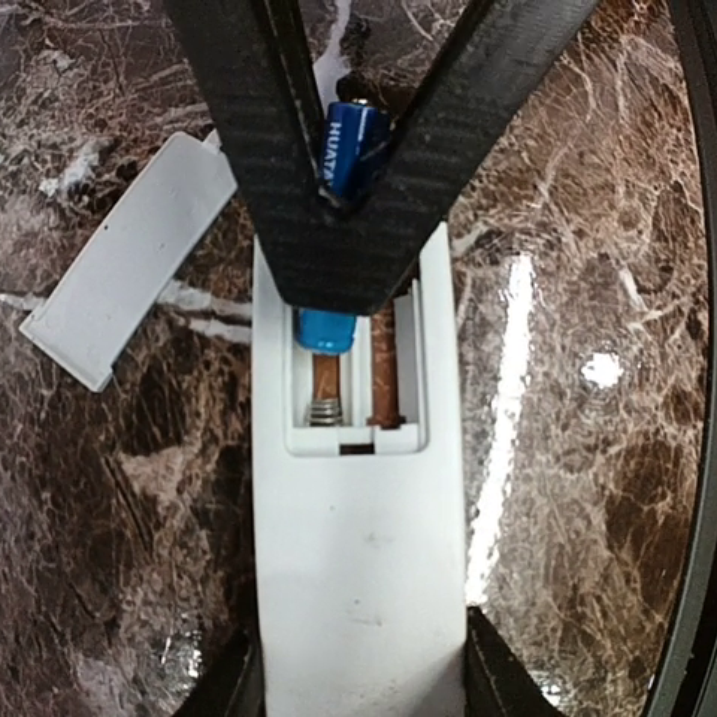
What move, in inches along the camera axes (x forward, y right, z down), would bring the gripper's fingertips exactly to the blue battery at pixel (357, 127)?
[-1.1, -0.1, -3.4]
